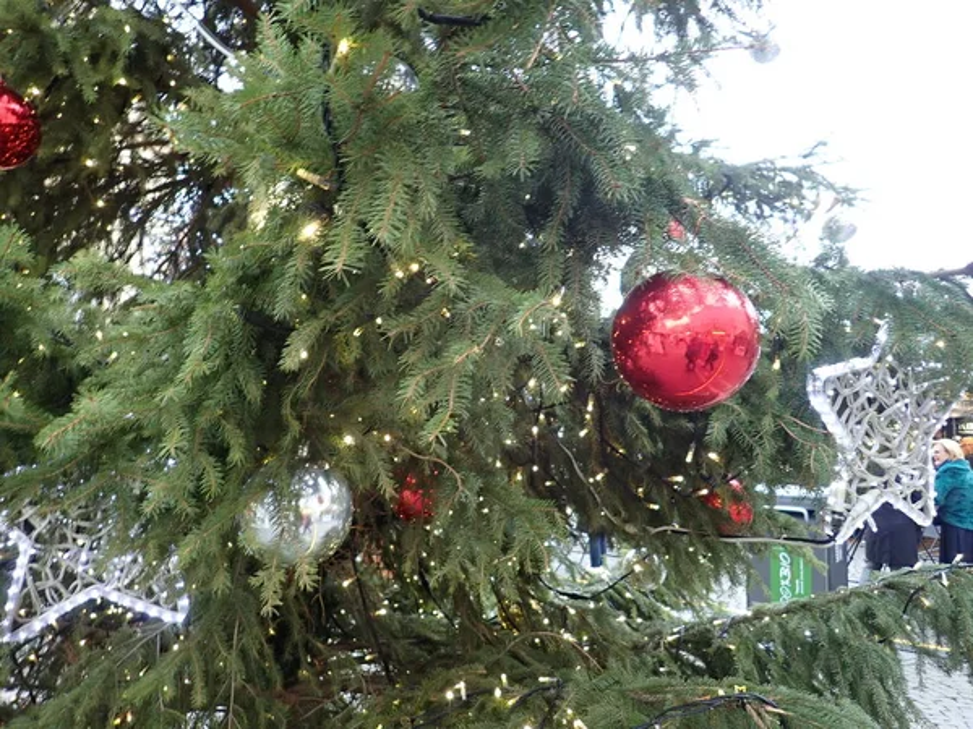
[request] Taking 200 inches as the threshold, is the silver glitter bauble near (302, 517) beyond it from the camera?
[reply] No.
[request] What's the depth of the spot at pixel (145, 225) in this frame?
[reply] Maybe 326.2 centimeters.
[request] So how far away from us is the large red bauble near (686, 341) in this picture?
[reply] I'd estimate 197.6 centimeters.
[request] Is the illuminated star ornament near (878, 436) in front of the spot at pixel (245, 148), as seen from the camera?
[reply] No.
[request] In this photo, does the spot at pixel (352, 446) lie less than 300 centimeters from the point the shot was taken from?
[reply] Yes.
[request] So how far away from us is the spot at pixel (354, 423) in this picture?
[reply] The spot at pixel (354, 423) sits about 223.7 centimeters away.
